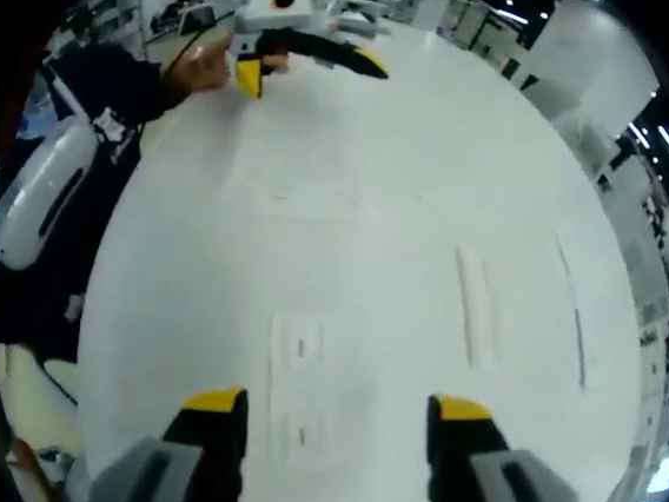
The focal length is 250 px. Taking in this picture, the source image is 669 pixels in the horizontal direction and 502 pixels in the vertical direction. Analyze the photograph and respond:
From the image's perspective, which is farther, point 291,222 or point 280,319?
point 291,222

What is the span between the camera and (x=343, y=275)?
0.581 ft

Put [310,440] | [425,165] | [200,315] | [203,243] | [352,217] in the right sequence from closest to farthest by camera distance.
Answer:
[310,440] → [200,315] → [203,243] → [352,217] → [425,165]

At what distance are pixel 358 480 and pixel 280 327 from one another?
0.122 metres

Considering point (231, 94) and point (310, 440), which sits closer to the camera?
point (310, 440)

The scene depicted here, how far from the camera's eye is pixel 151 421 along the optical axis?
4.07 inches

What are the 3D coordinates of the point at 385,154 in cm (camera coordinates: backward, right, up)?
(-24.9, 5.4, 10.4)

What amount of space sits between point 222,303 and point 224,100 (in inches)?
10.45

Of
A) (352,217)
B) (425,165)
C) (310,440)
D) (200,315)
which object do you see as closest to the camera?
(310,440)

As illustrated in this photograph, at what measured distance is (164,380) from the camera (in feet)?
0.394

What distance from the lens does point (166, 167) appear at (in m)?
0.196

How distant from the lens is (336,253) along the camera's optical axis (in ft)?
0.603

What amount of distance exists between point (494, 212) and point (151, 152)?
1.294 feet

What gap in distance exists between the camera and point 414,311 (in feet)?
0.570

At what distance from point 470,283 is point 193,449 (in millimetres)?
222

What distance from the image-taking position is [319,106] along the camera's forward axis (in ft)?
0.897

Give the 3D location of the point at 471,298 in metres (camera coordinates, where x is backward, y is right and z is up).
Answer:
(-0.188, 0.118, -0.038)

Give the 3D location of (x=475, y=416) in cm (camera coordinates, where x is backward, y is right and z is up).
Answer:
(-6.9, 5.6, -6.3)

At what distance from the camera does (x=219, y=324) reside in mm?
146

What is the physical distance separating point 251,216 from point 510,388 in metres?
0.270

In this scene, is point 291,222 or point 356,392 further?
point 291,222

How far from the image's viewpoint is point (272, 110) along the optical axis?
257 mm

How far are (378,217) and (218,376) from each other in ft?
0.565
